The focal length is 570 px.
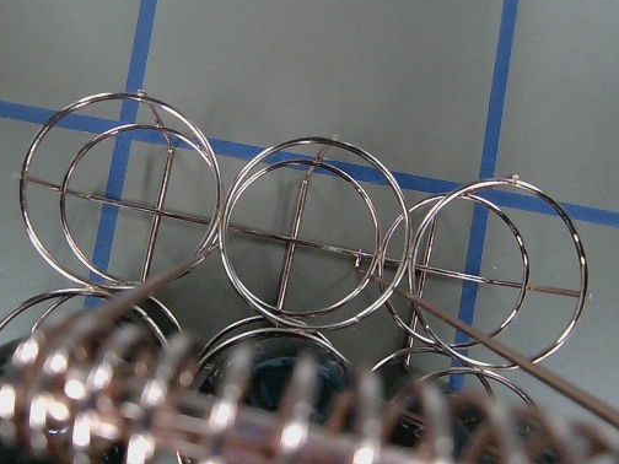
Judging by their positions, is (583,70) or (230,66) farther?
(583,70)

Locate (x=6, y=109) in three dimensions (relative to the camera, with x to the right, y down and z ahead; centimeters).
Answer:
(-18.8, -7.6, 34.8)

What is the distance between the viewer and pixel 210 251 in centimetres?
34.8

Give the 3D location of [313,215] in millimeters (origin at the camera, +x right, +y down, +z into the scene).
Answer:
(3, -11, 367)

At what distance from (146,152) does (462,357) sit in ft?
0.784

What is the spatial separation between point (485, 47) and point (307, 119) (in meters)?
0.130

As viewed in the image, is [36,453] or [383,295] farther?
[383,295]

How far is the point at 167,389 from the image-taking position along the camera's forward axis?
0.212m

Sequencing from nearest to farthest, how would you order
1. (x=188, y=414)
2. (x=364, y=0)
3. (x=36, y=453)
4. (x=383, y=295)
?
(x=36, y=453) < (x=188, y=414) < (x=383, y=295) < (x=364, y=0)

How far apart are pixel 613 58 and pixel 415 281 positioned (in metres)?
0.206

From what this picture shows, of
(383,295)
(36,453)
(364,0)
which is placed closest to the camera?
(36,453)

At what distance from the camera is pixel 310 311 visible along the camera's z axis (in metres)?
0.363

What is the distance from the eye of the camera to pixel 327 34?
372mm

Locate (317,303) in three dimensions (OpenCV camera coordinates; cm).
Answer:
(0.5, 4.6, 36.4)

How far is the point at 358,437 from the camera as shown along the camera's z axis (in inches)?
5.73

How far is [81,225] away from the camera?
1.148ft

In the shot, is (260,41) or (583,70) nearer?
(260,41)

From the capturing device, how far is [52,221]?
0.348 m

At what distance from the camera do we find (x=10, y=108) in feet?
1.141

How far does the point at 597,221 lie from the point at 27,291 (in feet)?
1.222

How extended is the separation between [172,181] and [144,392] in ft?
0.624

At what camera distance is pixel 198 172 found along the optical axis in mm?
359

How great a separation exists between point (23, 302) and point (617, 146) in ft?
1.313
